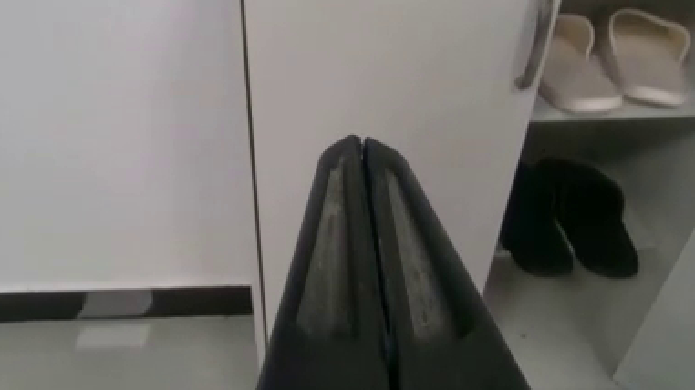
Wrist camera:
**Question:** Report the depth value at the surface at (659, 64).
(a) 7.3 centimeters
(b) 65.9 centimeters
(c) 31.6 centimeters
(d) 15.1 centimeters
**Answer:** (b)

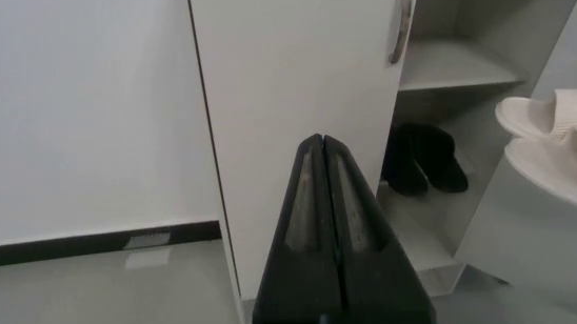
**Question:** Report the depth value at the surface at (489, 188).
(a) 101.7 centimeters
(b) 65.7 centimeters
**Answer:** (b)

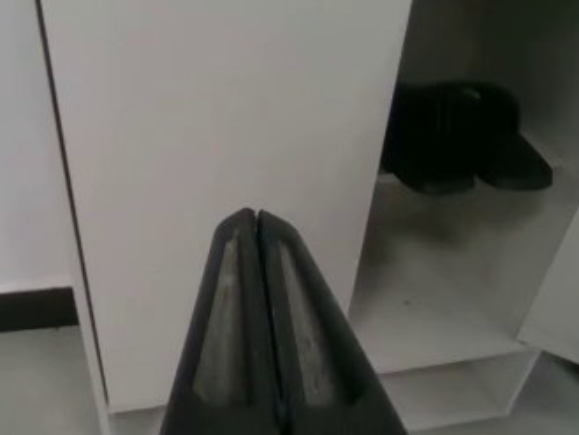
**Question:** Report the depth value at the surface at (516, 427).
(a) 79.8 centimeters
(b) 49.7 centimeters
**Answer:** (a)

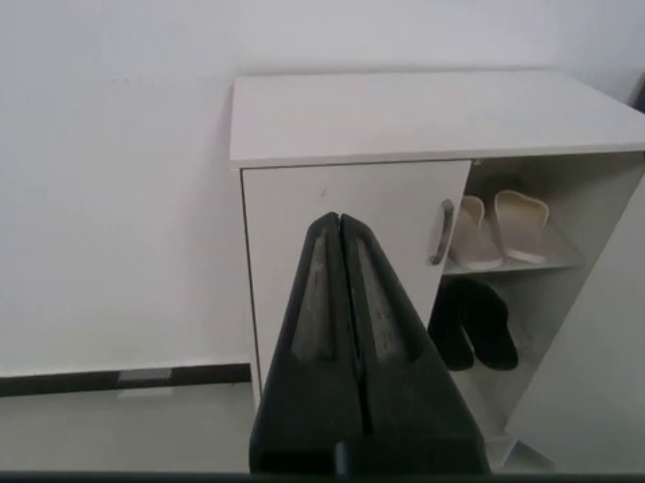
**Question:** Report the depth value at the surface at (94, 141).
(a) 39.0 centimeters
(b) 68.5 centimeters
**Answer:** (b)

